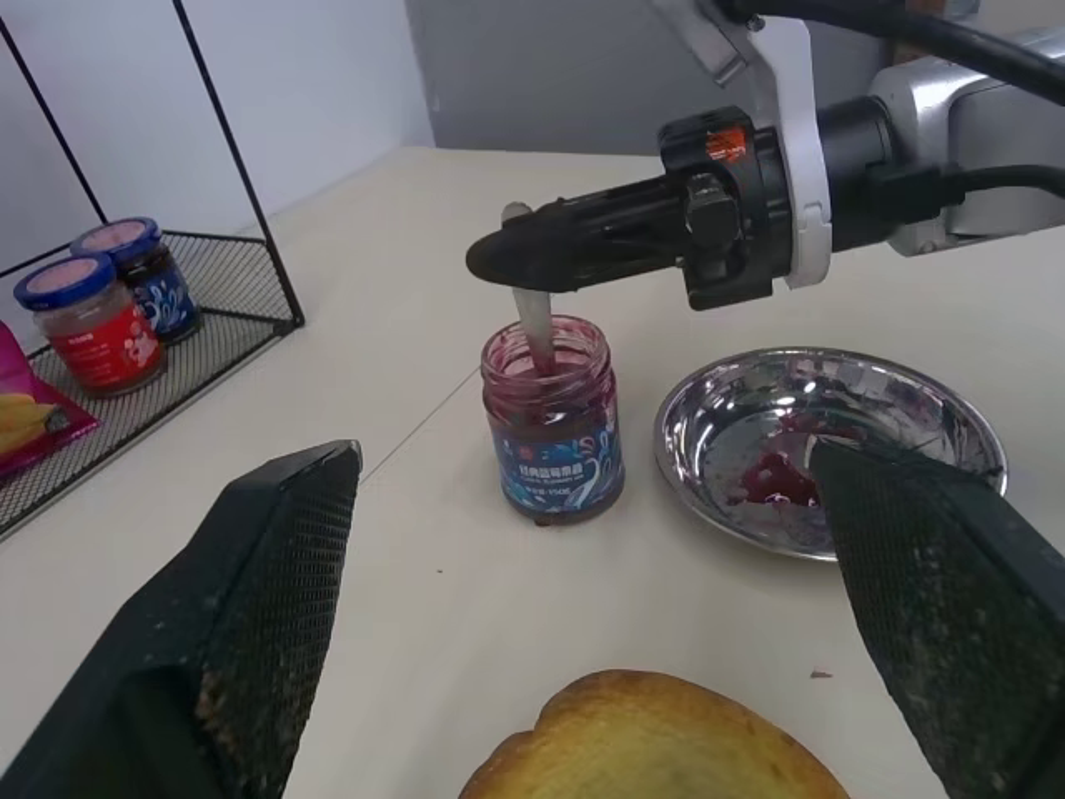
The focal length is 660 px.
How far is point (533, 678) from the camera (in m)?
0.236
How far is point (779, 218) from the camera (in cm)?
20.0
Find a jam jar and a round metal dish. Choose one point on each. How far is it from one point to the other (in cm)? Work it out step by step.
Jam jar: pixel (553, 420), depth ≈ 25.2 cm
Round metal dish: pixel (759, 403), depth ≈ 31.9 cm
Difference across the image ≈ 10.2 cm
Depth difference = 31.9 - 25.2 = 6.7 cm
Straight-line distance = √(difference across the image² + depth difference²) = √(10.2² + 6.7²) = 12.2 cm
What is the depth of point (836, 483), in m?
0.097
